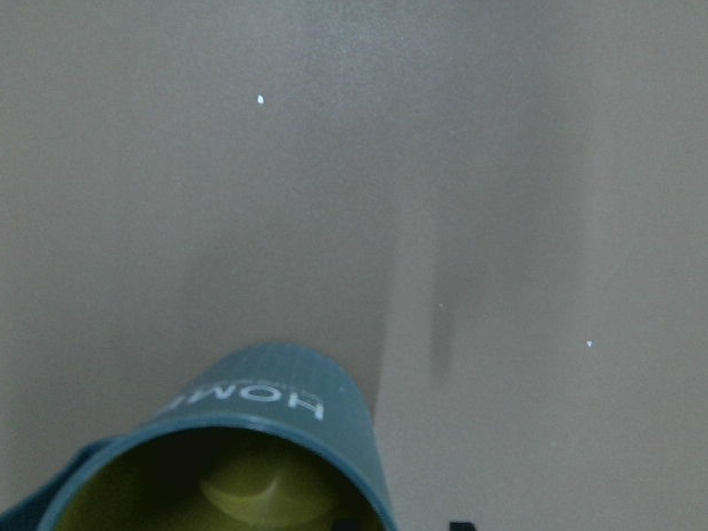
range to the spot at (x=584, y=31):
20.5 cm
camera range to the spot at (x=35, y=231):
20.5 cm
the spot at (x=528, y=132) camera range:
20.7 cm
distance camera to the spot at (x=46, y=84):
20.2 cm
